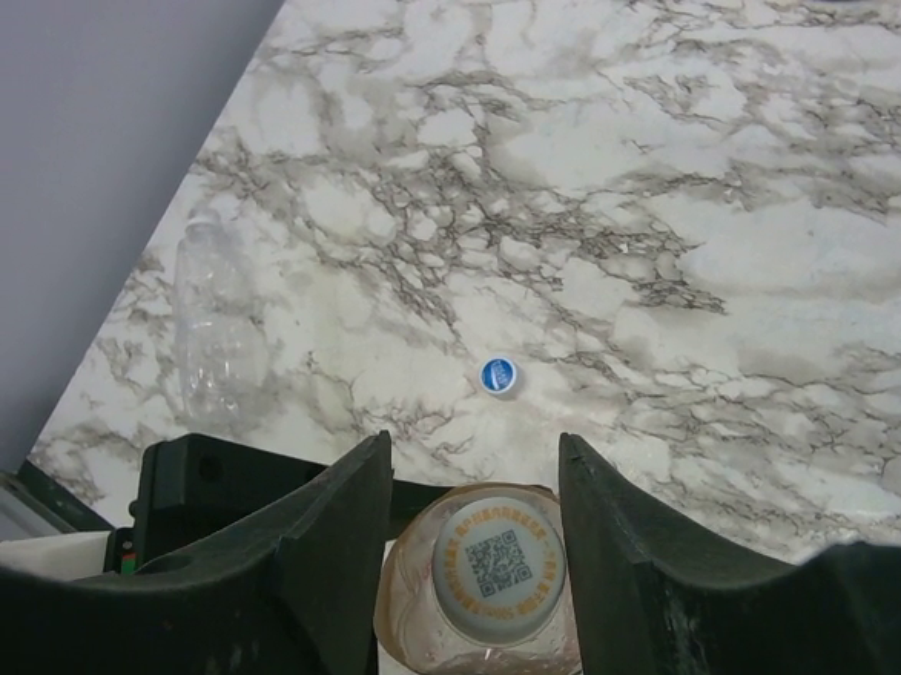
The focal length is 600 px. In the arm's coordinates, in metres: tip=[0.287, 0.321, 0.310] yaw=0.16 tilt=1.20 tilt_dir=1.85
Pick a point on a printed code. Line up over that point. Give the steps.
Printed code: at (496, 559)
Going straight down, the gripper lands at: (614, 523)
Error right in the picture ≈ 0.009 m (measured in the arm's xy plane; from this camera angle, the point appears left of the landing spot)
Error up in the picture ≈ -0.026 m
Picture right, in the arm's axes = (cos(yaw), sin(yaw)) = (cos(0.16), sin(0.16)) = (0.987, 0.159)
Picture up, in the arm's axes = (-sin(yaw), cos(yaw)) = (-0.159, 0.987)
Move = error right × picture right + error up × picture up = 0.009 × (0.987, 0.159) + (-0.026) × (-0.159, 0.987) = (0.013, -0.024) m
Target = tip + move = (0.287, 0.321) + (0.013, -0.024) = (0.300, 0.297) m
Length of the move = √(0.013² + (-0.024)²) = 0.027 m
Already lined up (within 0.02 m)? 0.027 ≥ 0.02, so no
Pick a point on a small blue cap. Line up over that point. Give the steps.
Small blue cap: at (499, 375)
Going straight down, the gripper lands at: (614, 523)
Error right in the picture ≈ -0.076 m
Error up in the picture ≈ 0.108 m
Picture right, in the arm's axes = (cos(yaw), sin(yaw)) = (cos(0.16), sin(0.16)) = (0.987, 0.159)
Picture up, in the arm's axes = (-sin(yaw), cos(yaw)) = (-0.159, 0.987)
Move = error right × picture right + error up × picture up = -0.076 × (0.987, 0.159) + 0.108 × (-0.159, 0.987) = (-0.092, 0.095) m
Target = tip + move = (0.287, 0.321) + (-0.092, 0.095) = (0.195, 0.416) m
Length of the move = √((-0.092)² + 0.095²) = 0.132 m
Already lined up (within 0.02 m)? 0.132 ≥ 0.02, so no
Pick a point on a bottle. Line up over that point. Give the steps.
Bottle: at (476, 605)
Going straight down, the gripper lands at: (614, 523)
Error right in the picture ≈ 0.005 m (measured in the arm's xy plane; from this camera angle, the point appears left of the landing spot)
Error up in the picture ≈ -0.035 m
Picture right, in the arm's axes = (cos(yaw), sin(yaw)) = (cos(0.16), sin(0.16)) = (0.987, 0.159)
Picture up, in the arm's axes = (-sin(yaw), cos(yaw)) = (-0.159, 0.987)
Move = error right × picture right + error up × picture up = 0.005 × (0.987, 0.159) + (-0.035) × (-0.159, 0.987) = (0.011, -0.034) m
Target = tip + move = (0.287, 0.321) + (0.011, -0.034) = (0.298, 0.287) m
Length of the move = √(0.011² + (-0.034)²) = 0.036 m
Already lined up (within 0.02 m)? 0.036 ≥ 0.02, so no
